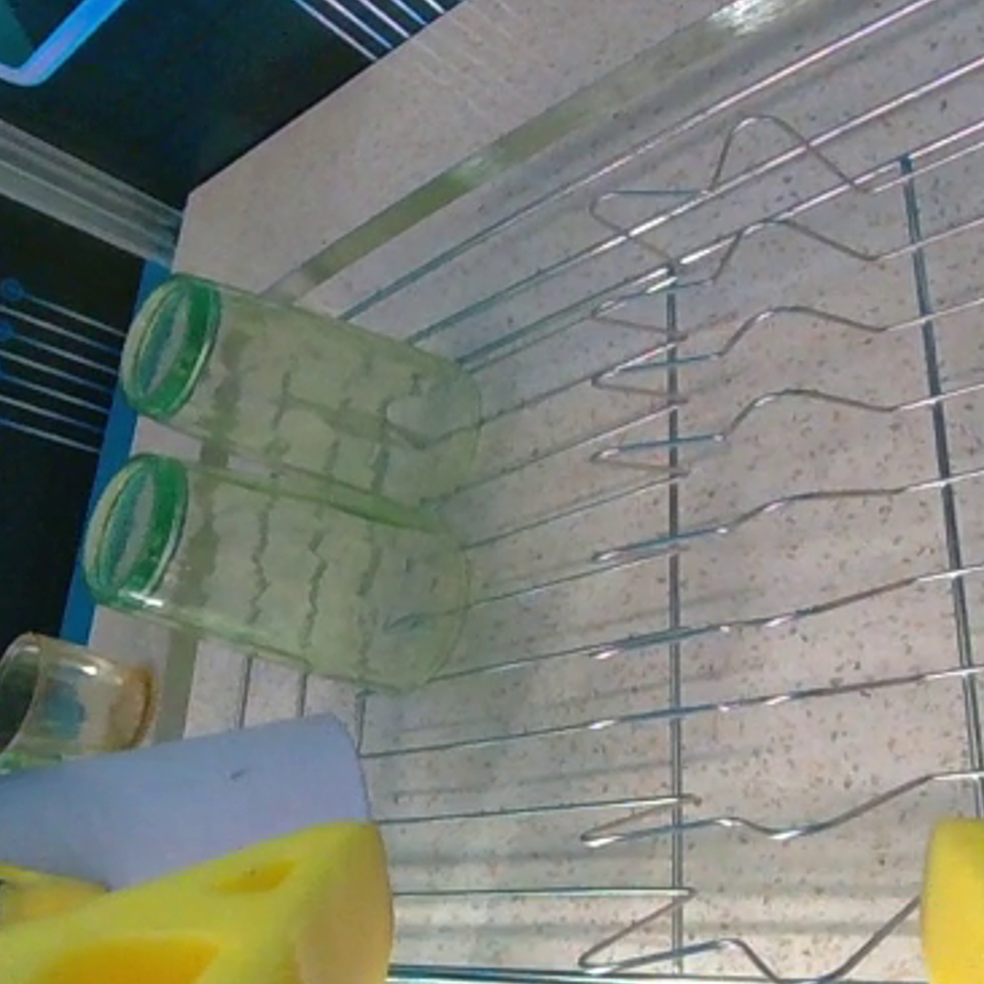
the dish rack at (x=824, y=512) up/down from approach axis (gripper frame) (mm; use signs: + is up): -111
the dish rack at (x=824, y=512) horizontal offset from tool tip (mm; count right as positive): +66
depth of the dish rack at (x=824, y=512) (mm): 393
